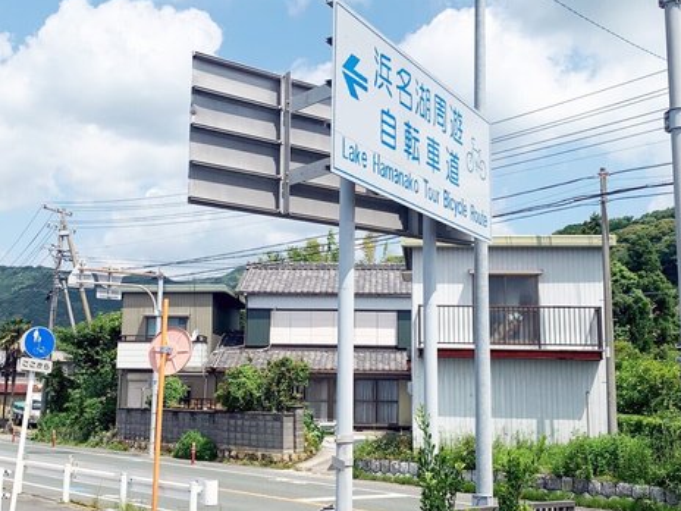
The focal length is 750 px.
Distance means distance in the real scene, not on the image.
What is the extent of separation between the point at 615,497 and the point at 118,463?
15.3 meters

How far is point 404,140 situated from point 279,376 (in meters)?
21.3

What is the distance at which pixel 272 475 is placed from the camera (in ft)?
71.3

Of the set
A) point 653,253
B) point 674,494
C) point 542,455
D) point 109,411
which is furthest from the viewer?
point 653,253

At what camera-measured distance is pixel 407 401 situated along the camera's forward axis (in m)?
29.4

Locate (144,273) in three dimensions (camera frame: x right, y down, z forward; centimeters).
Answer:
(-505, 47, 1942)

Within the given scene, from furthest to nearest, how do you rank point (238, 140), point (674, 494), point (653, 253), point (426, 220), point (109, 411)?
1. point (653, 253)
2. point (109, 411)
3. point (674, 494)
4. point (426, 220)
5. point (238, 140)

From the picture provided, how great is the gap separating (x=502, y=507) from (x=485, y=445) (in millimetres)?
1645

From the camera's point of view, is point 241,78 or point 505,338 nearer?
point 241,78

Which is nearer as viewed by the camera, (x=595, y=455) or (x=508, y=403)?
(x=595, y=455)

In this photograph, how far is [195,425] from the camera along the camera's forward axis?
27730 millimetres

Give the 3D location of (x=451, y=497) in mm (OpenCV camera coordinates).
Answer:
(712, 1552, 4819)

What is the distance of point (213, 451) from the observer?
1047 inches

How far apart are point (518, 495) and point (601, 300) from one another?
58.5ft

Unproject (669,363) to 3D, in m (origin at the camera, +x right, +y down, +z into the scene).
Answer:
(12.57, 4.12, 28.73)

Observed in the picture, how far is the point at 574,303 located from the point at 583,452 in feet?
18.4

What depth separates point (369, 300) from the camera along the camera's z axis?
107 ft

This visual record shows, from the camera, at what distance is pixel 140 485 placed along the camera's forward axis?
16.1 meters

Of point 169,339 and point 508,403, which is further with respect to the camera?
point 508,403

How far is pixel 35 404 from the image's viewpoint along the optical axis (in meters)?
47.9

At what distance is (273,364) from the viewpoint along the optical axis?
2588 centimetres

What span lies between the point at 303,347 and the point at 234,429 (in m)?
7.51

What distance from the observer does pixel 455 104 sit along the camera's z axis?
602cm
